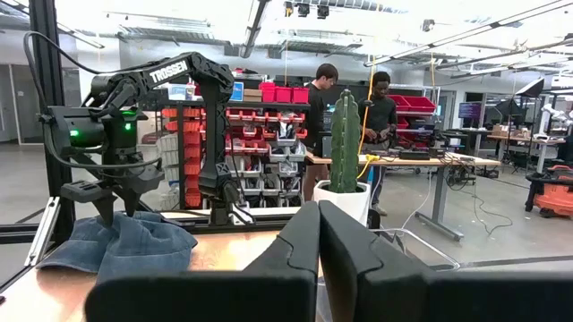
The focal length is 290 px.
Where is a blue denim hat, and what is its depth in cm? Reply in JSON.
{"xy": [140, 247], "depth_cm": 54.0}
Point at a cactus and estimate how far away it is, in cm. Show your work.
Location: (345, 116)
Endpoints: (344, 192), (347, 90)
Size in pixels = sqrt((347 - 344)^2 + (192 - 90)^2) = 102 px
Physical size ≈ 24.3 cm
Depth = focal length * physical size / size in pixels = 290 * 24.3 / 102 = 69.1 cm
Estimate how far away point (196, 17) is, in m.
4.584
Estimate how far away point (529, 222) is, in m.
3.319
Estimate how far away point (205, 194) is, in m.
0.738
